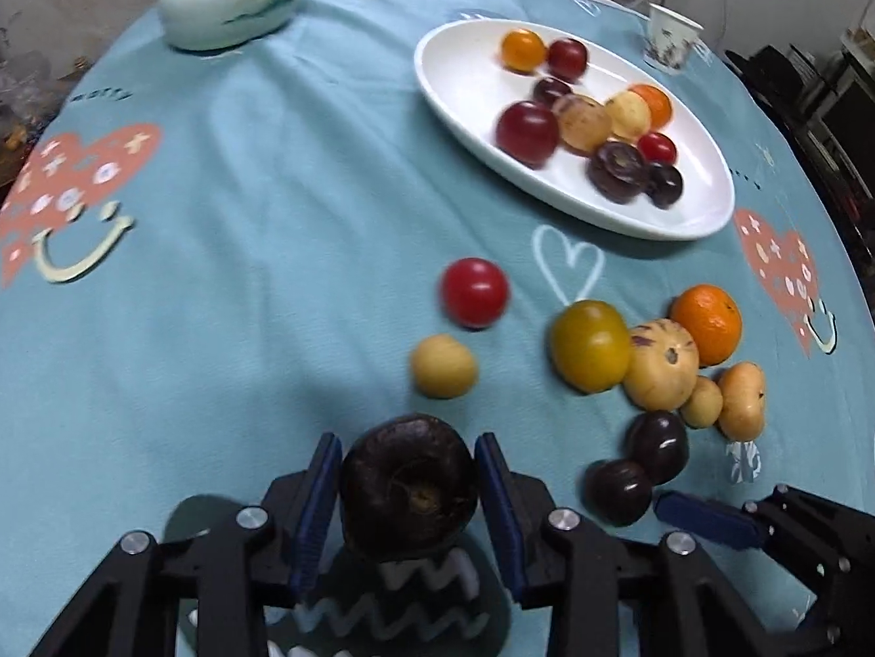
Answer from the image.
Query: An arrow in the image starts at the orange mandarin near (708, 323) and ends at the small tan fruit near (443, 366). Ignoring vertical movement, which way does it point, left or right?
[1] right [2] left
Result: 2
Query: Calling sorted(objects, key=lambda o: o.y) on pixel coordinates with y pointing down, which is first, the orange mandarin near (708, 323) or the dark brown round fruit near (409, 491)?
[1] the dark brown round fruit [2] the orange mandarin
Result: 2
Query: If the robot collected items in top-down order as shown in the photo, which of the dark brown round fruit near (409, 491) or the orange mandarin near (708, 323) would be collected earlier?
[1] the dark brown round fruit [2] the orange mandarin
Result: 2
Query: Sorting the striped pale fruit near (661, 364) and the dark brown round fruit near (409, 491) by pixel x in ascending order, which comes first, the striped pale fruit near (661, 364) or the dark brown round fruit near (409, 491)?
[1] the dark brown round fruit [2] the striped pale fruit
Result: 1
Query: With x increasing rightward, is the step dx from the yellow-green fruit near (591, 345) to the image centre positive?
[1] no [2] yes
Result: 1
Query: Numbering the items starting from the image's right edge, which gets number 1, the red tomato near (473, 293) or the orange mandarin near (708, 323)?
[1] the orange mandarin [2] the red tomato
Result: 1
